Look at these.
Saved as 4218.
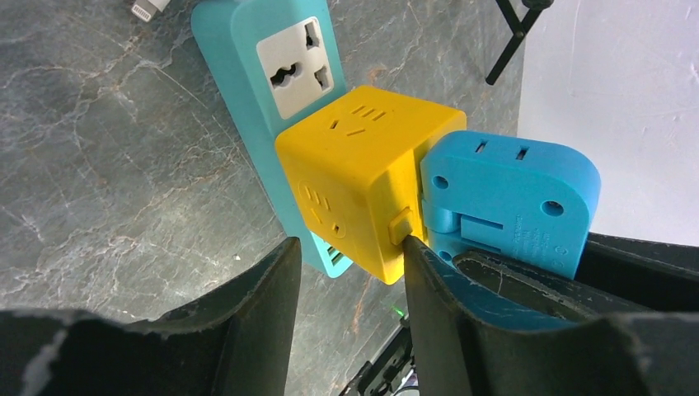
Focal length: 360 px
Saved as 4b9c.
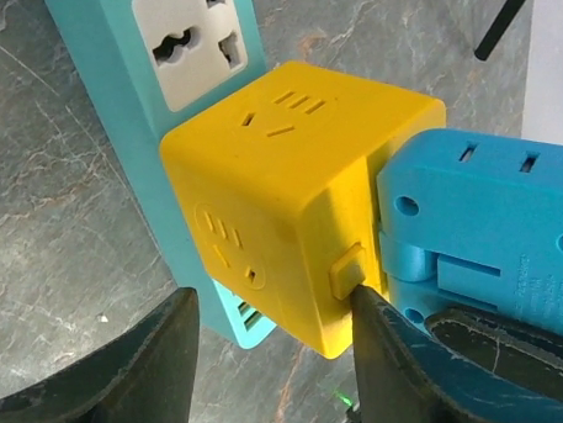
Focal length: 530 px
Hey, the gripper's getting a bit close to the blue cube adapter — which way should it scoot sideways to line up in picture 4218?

right

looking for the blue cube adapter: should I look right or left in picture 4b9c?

right

